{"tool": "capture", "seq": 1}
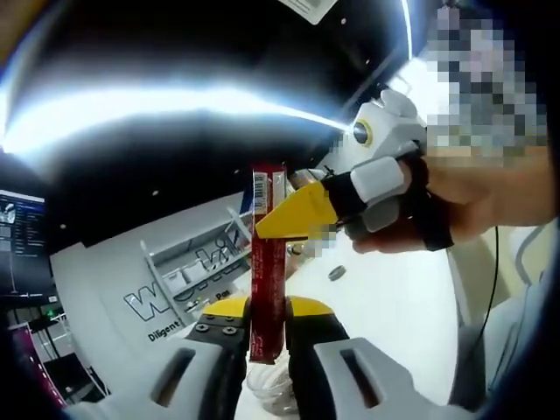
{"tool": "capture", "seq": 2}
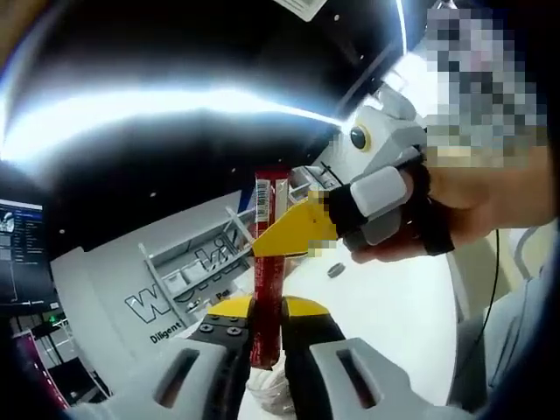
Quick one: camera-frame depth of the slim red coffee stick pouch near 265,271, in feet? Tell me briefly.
Somewhere near 0.3 feet.
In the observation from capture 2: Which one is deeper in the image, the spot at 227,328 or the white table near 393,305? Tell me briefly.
The white table near 393,305 is the farther one.
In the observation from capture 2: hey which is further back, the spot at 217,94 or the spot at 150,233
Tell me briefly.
The spot at 150,233, I'd say.
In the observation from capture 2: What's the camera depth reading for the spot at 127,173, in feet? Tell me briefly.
Looks like 5.7 feet.
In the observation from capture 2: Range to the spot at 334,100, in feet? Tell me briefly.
It's 12.0 feet away.
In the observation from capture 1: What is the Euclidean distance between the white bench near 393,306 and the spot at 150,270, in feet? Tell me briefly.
Around 9.7 feet, point to point.
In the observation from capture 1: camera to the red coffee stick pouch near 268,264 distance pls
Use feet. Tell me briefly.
0.4 feet or so.
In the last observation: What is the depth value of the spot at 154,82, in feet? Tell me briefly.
That's 3.8 feet.
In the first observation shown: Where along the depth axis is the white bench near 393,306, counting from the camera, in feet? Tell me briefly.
About 0.9 feet from the camera.
